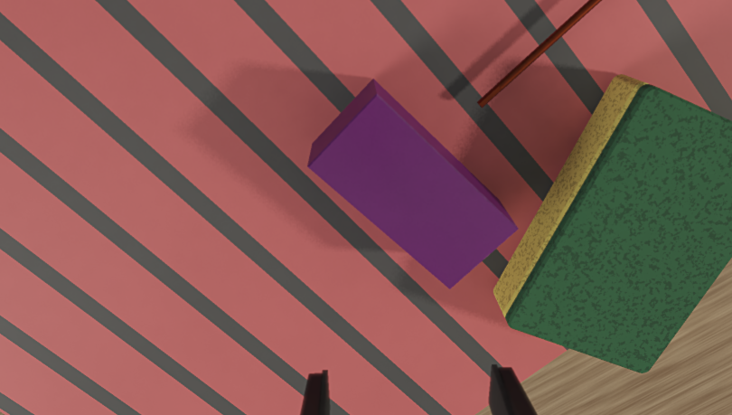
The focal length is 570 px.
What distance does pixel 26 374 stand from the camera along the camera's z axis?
0.267 metres

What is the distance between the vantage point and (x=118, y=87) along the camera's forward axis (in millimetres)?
218

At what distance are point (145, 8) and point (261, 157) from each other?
0.069m

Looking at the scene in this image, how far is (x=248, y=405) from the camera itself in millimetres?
278

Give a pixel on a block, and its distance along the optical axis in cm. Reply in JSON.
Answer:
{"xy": [409, 185], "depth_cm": 20.4}

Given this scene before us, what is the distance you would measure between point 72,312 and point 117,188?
66 millimetres

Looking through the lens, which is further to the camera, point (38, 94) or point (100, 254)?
point (100, 254)

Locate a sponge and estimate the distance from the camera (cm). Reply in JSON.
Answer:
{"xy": [633, 227], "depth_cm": 21.6}

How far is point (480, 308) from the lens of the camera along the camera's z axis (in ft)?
0.855

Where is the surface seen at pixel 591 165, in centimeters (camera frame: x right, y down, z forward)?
(8.5, -1.6, 21.3)

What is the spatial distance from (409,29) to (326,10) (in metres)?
0.032

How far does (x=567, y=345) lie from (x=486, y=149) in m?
0.089

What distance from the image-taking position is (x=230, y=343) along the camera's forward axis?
0.866 ft

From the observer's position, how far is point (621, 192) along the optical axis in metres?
0.210

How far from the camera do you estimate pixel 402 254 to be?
249 mm

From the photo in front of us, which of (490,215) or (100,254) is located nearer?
(490,215)

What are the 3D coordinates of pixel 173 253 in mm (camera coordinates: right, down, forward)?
(-83, 20, 245)

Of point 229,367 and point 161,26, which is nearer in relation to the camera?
point 161,26

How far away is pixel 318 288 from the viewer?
0.834 ft
